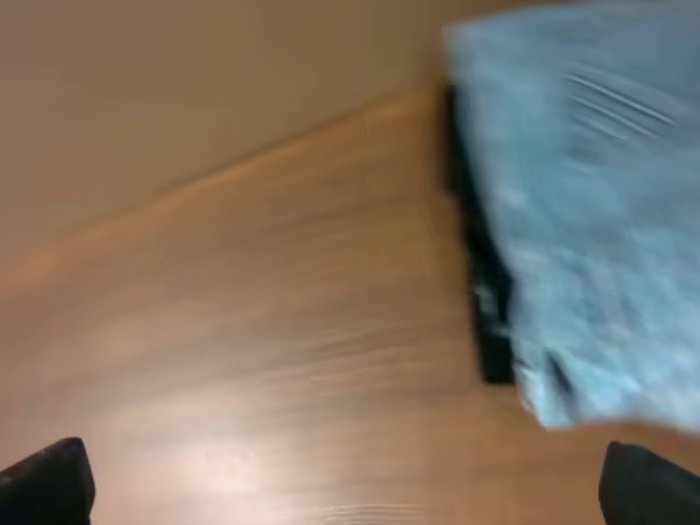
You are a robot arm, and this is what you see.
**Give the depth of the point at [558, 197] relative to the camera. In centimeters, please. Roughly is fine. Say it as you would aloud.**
twenty-eight centimetres

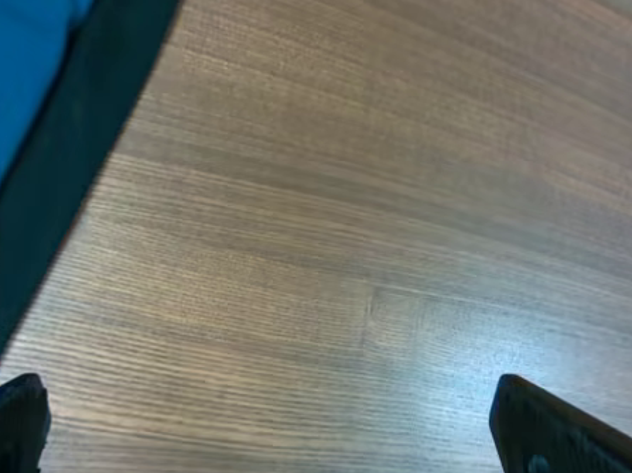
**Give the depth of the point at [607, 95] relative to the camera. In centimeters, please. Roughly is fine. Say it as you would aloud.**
thirty-nine centimetres

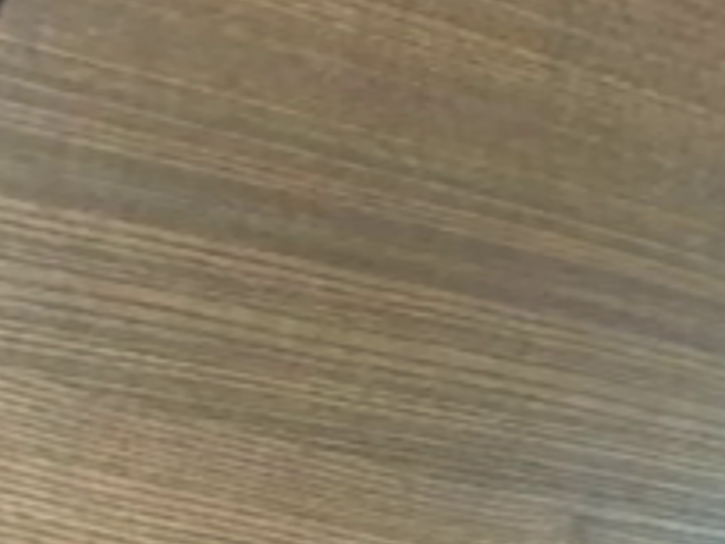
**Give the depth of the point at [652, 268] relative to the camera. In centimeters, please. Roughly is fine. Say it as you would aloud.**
twenty-nine centimetres

